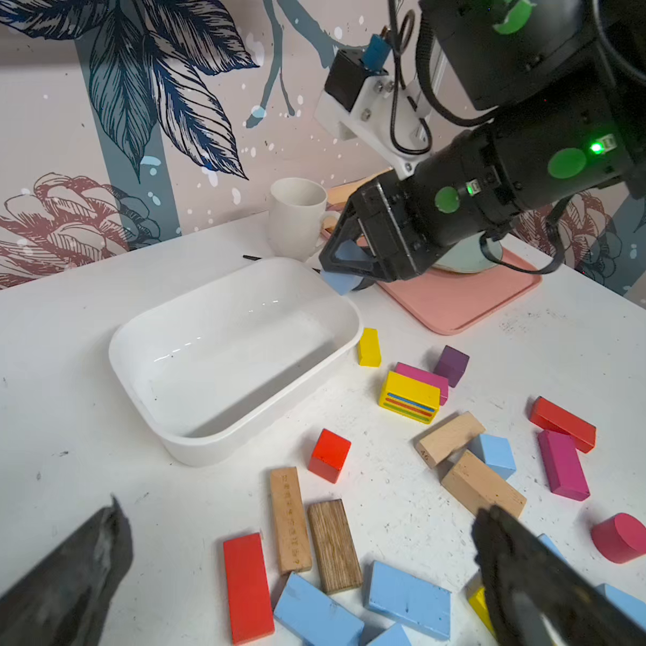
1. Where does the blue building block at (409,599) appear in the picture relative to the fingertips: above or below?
below
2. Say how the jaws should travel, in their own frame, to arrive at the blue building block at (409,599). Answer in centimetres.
8.3 centimetres right, 21.1 centimetres down, 8.9 centimetres forward
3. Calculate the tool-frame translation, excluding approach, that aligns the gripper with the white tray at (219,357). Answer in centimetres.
9.1 centimetres left, 14.4 centimetres down
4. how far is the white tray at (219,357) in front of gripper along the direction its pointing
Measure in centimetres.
29.4 centimetres
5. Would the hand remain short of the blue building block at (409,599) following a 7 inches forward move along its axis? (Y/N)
N
